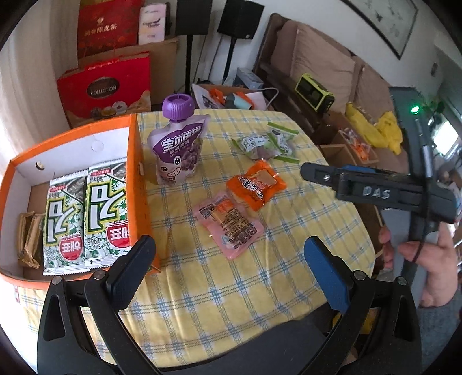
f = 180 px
1. Seen from the camera, in which direction would pushing the purple-capped pouch sideways first bring it nearer to the orange packet at pixel [255, 186]: right or left?
Right.
2. Which side of the orange packet at pixel [255, 186], left or right in the camera view, faces away from the purple-capped pouch?
Right.
